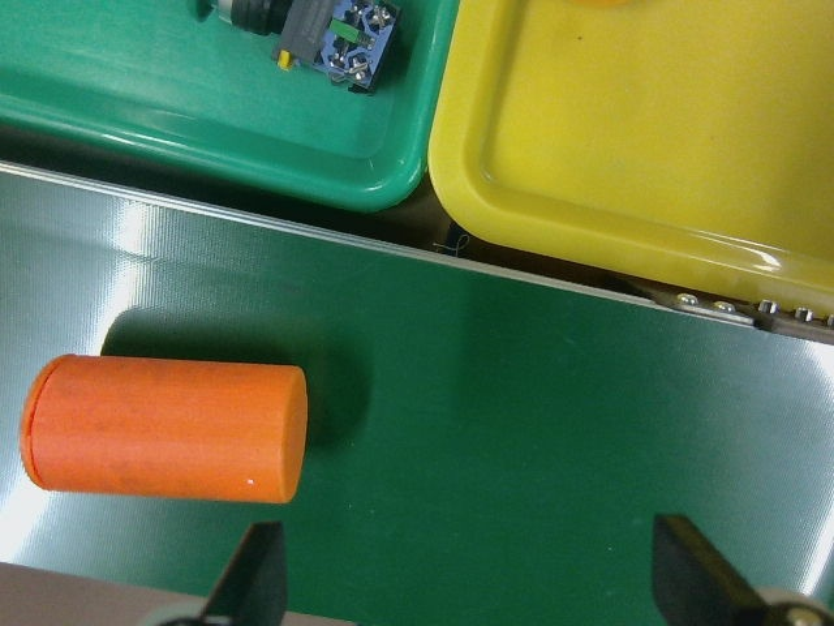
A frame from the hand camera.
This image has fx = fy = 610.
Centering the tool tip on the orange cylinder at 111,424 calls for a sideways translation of 10.4 centimetres left.
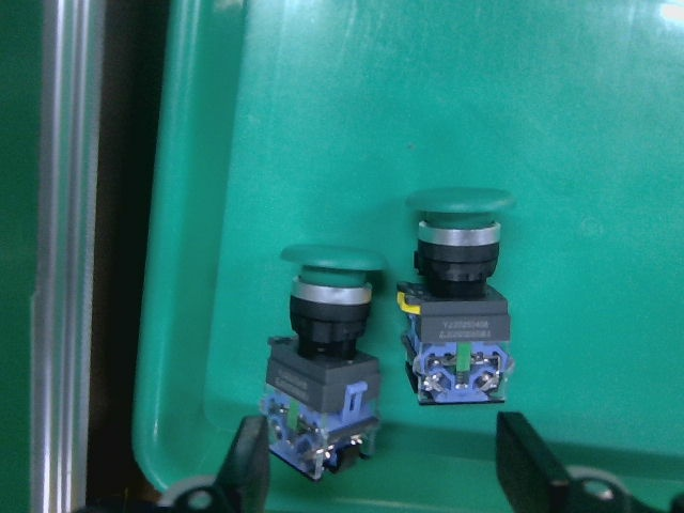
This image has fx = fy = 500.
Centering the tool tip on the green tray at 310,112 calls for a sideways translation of 2.5 centimetres left.
